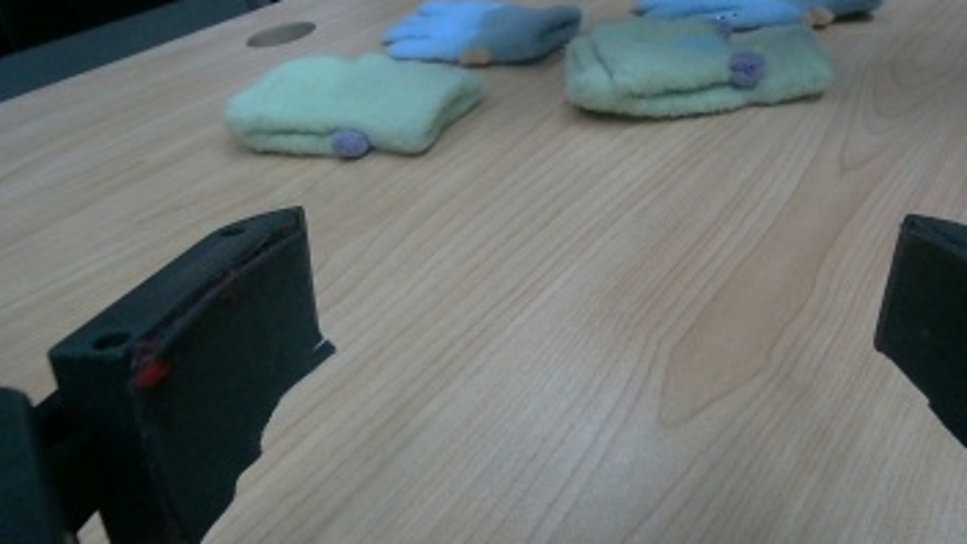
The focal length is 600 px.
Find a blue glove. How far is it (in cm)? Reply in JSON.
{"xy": [471, 31], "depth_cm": 35.5}
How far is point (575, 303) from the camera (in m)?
0.18
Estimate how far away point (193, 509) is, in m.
0.07
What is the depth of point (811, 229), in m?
0.20
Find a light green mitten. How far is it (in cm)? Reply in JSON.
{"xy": [333, 105], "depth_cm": 27.7}
